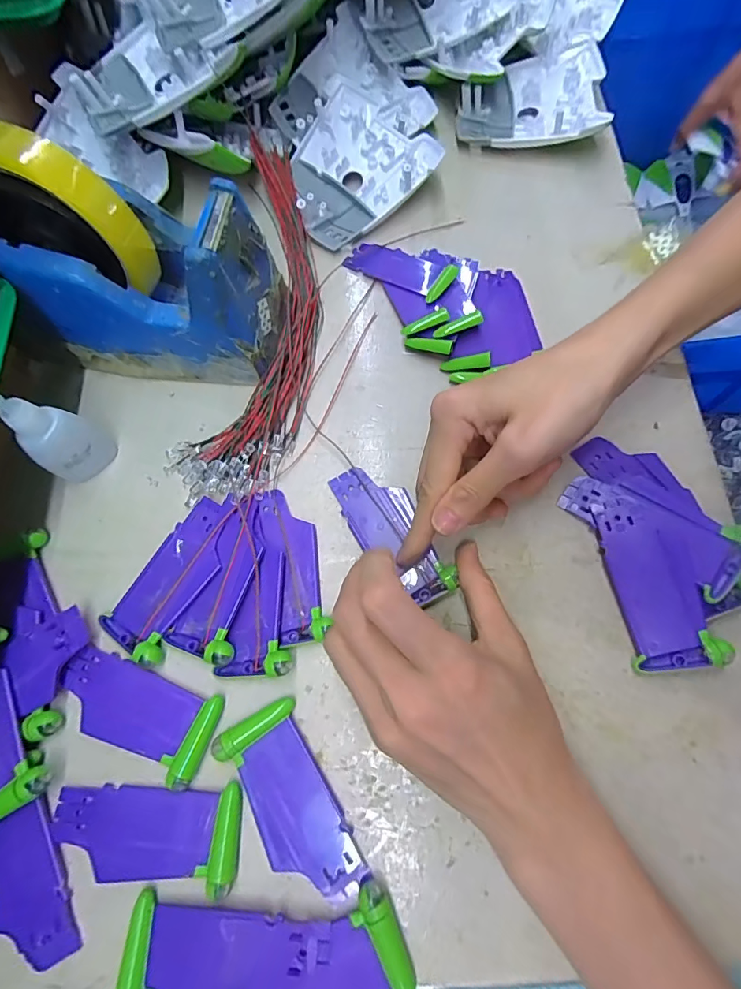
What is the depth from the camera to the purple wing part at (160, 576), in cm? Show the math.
Edges: (231, 504), (117, 643)
Real span across the view: about 10.1 cm
Apparent span = sqrt((231 - 117)^2 + (643 - 504)^2) = 180 px
Focal length: about 450 px
Depth = focal length * real span / apparent span = 450 * 10.1 / 180 = 25.2 cm
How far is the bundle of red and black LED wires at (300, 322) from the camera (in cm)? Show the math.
Edges: (277, 147), (187, 503)
Real span across the view: about 24.7 cm
Apparent span = sqrt((277 - 187)^2 + (503 - 147)^2) = 367 px
Depth = focal length * real span / apparent span = 450 * 24.7 / 367 = 30.3 cm
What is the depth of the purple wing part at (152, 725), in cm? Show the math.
Edges: (61, 679), (212, 739)
Real span across the view: about 8.4 cm
Apparent span = sqrt((212 - 61)^2 + (739 - 679)^2) = 162 px
Depth = focal length * real span / apparent span = 450 * 8.4 / 162 = 23.3 cm
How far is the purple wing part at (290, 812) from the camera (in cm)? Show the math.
Edges: (255, 711), (339, 901)
Real span across the view: about 10.0 cm
Apparent span = sqrt((339 - 255)^2 + (901 - 711)^2) = 208 px
Depth = focal length * real span / apparent span = 450 * 10.0 / 208 = 21.6 cm
